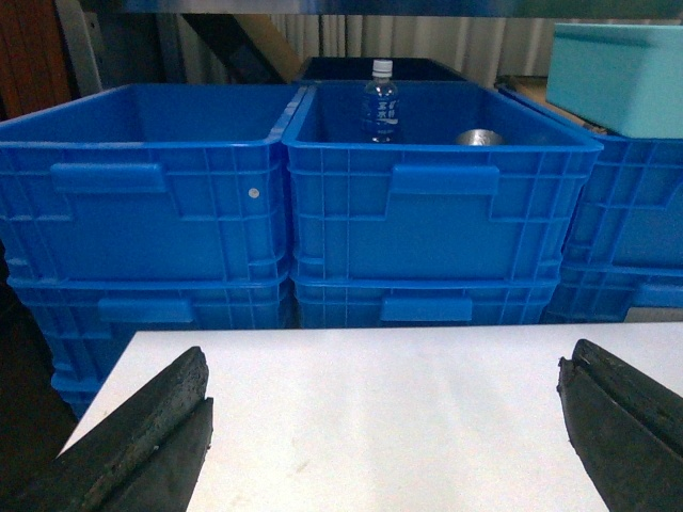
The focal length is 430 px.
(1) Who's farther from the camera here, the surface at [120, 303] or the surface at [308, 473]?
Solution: the surface at [120, 303]
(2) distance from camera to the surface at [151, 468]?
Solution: 3.2 inches
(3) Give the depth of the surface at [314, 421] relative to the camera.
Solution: 15.5 inches
